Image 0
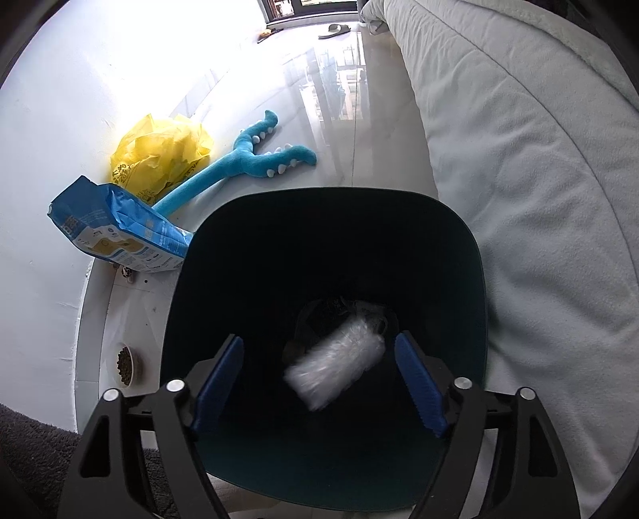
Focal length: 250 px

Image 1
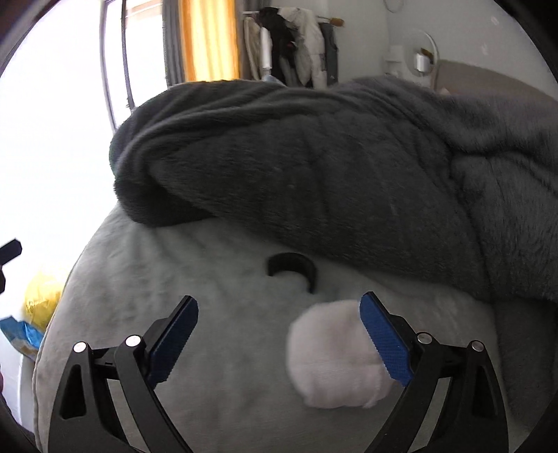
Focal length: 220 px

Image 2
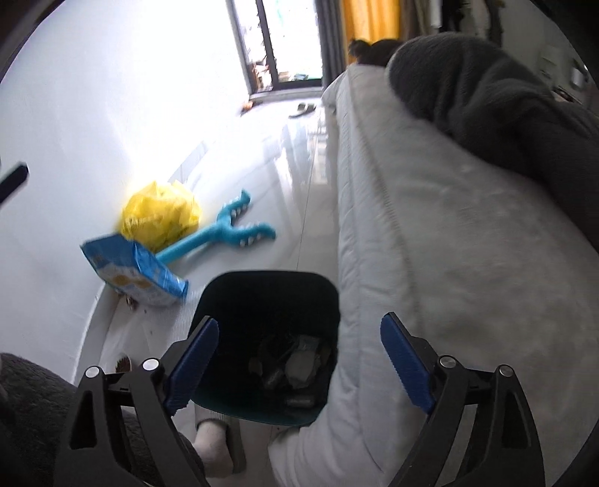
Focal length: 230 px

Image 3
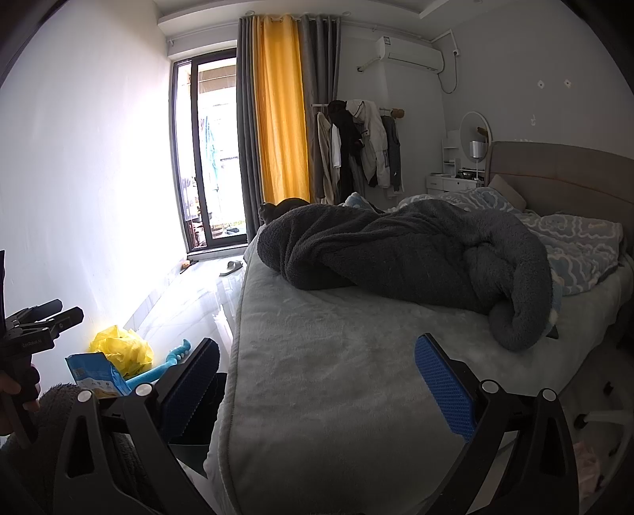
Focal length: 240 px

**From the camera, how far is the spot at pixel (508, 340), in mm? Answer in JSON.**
{"answer_mm": 294}

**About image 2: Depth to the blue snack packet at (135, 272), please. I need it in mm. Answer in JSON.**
{"answer_mm": 476}

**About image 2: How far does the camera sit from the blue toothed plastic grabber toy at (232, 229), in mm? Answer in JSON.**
{"answer_mm": 768}

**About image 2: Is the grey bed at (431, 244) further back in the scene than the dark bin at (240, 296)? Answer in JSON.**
{"answer": false}

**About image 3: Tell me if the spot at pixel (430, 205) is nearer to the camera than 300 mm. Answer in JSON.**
{"answer": false}

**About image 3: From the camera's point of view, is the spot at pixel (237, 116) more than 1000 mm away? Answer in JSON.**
{"answer": true}

